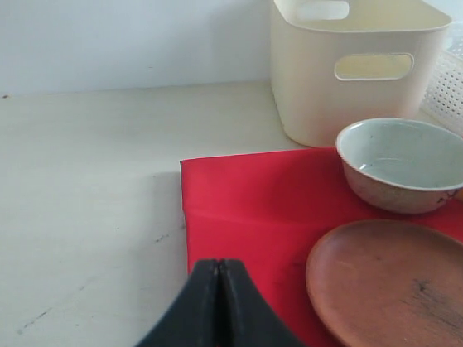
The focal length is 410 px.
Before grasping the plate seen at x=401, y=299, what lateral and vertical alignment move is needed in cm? Right: 13.2 cm and down: 11.4 cm.
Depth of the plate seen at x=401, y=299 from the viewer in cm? Around 29.8 cm.
